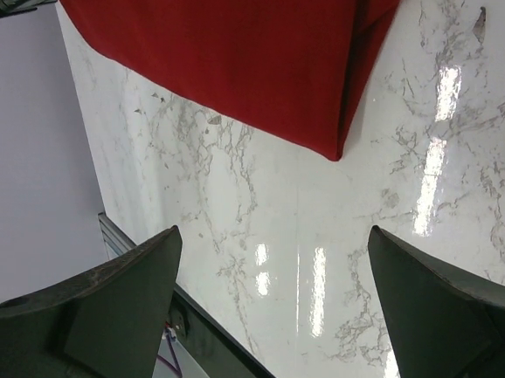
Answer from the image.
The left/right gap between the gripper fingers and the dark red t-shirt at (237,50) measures 2.4 cm left.
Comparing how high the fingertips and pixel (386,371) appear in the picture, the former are higher.
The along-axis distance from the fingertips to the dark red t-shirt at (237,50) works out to 13.3 cm.
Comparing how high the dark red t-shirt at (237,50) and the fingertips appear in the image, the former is higher.
